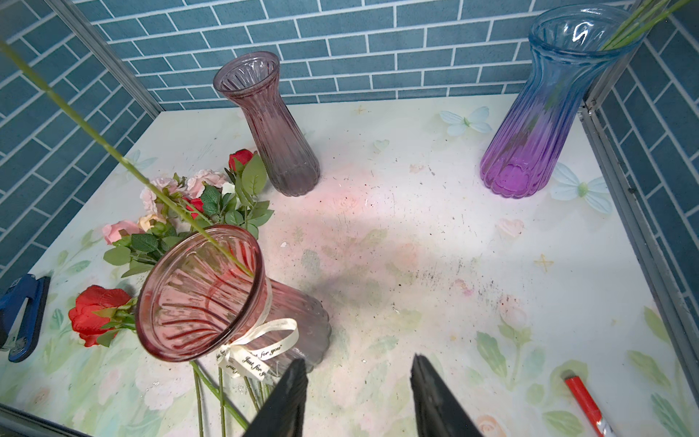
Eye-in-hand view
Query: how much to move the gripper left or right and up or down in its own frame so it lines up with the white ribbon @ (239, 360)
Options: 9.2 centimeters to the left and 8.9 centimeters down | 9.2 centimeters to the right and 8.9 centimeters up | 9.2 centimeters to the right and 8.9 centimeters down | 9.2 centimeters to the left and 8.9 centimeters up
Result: 9.2 centimeters to the left and 8.9 centimeters down
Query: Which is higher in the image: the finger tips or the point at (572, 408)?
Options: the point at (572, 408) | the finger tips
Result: the finger tips
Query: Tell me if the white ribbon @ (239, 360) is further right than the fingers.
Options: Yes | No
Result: No
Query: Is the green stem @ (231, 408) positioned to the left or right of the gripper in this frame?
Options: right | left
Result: left
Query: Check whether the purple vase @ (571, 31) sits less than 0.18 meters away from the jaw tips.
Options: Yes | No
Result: No
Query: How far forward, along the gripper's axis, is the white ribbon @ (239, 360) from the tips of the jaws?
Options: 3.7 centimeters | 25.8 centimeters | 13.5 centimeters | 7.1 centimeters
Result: 7.1 centimeters
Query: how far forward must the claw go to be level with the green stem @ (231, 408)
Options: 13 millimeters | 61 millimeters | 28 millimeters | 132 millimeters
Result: 132 millimeters
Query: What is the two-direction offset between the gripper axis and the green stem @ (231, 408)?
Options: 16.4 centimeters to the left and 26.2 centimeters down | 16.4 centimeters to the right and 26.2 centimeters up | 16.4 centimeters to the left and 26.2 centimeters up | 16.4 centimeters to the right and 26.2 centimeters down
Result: 16.4 centimeters to the left and 26.2 centimeters down
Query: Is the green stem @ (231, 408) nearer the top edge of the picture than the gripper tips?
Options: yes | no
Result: no
